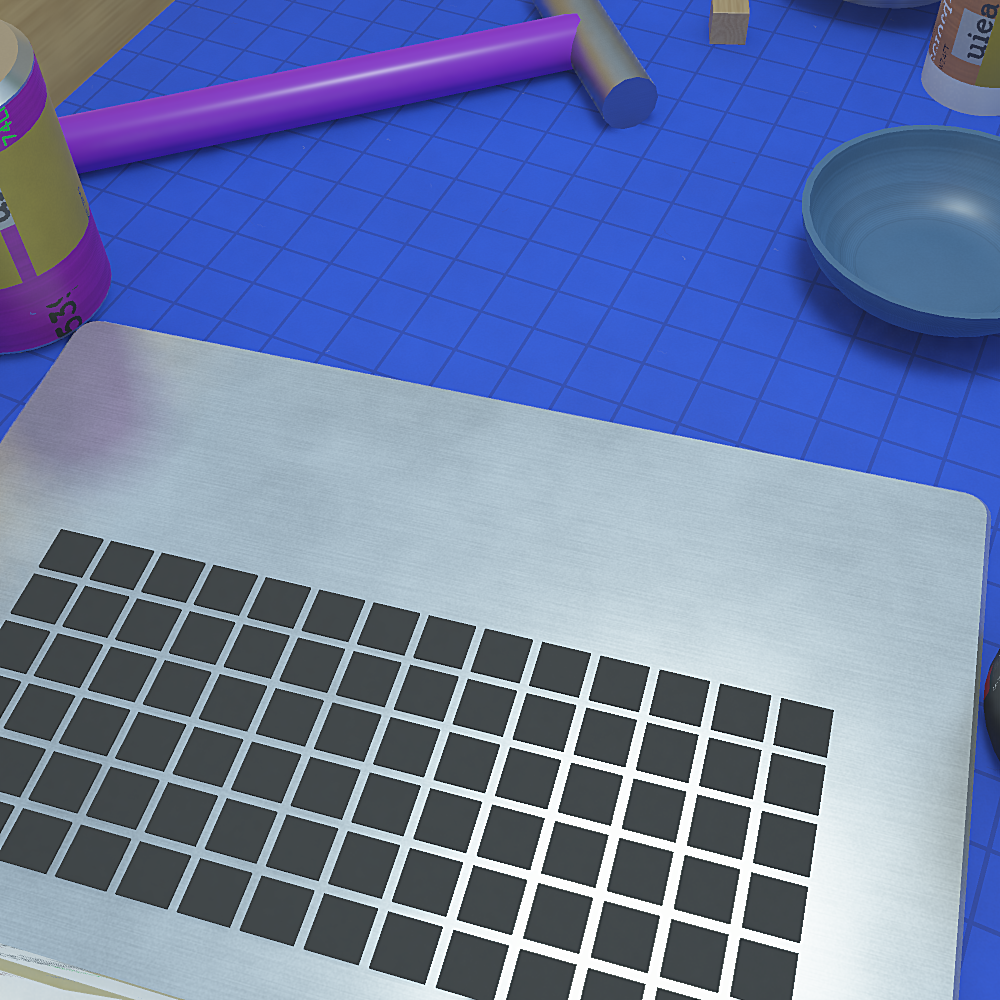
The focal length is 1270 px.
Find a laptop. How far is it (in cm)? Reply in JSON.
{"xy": [466, 698], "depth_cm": 39.1}
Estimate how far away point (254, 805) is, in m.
0.37
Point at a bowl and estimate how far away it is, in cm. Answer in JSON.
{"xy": [912, 226], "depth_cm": 53.1}
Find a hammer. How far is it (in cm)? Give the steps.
Pixel: (375, 87)
Endpoints: (141, 100), (637, 59)
Apparent size = √((637 - 141)² + (100 - 59)²) = 498 px
Real size ≈ 22.3 cm
Depth = focal length · real size / apparent size = 1270 · 22.3 / 498 = 56.9 cm
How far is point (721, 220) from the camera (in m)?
0.54
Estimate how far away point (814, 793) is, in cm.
36.9
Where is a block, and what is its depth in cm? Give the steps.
Pixel: (728, 22)
Endpoints: (709, 22), (747, 22)
Apparent size = 747 - 709 = 38 px
Real size ≈ 1.8 cm
Depth = focal length · real size / apparent size = 1270 · 1.8 / 38 = 60.2 cm
